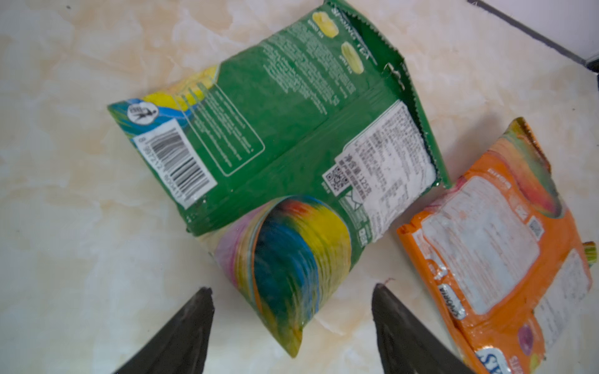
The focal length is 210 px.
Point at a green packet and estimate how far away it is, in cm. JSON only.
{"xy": [288, 148], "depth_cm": 9.7}
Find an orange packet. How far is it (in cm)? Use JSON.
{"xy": [494, 244], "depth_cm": 12.7}
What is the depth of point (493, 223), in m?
0.13
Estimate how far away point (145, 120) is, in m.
0.09
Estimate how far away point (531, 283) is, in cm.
12.8
